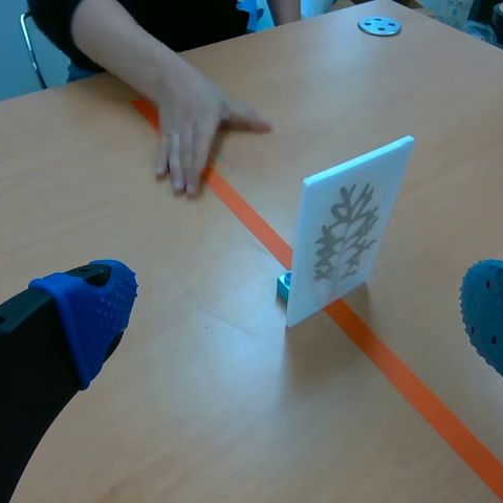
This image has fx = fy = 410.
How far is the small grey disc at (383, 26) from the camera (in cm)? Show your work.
Actual size ≈ 7.7 cm
Edges: (358, 26), (400, 26)
Apparent size = 400 - 358 = 42 px
Distance = focal length · actual size / apparent size = 410 · 7.7 / 42 = 75.2 cm
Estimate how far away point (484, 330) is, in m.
0.097
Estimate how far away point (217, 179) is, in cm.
45.7
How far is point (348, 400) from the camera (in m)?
0.308
